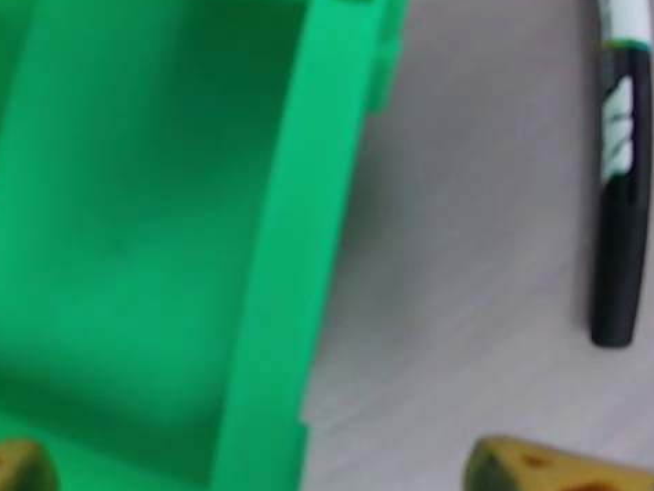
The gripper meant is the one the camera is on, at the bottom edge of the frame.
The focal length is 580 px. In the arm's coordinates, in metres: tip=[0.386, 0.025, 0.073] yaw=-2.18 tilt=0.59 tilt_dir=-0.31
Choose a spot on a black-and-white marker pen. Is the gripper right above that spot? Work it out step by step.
Black-and-white marker pen: pixel (618, 96)
Going straight down, the gripper lands at: (280, 476)
Gap right in the picture ≈ 0.082 m
Gap up in the picture ≈ 0.075 m
Picture right, in the arm's axes = (cos(yaw), sin(yaw)) = (cos(-2.18), sin(-2.18)) = (-0.572, -0.820)
Picture up, in the arm's axes = (-sin(yaw), cos(yaw)) = (0.820, -0.572)
Move = gap right · picture right + gap up · picture up = 0.082 · (-0.572, -0.820) + 0.075 · (0.820, -0.572) = (0.015, -0.110) m
New position = tip + move = (0.386, 0.025) + (0.015, -0.110) = (0.401, -0.085) m
Length of the move = √(0.015² + (-0.110)²) = 0.111 m
Lined up (within 0.02 m)? 0.111 ≥ 0.02, so no
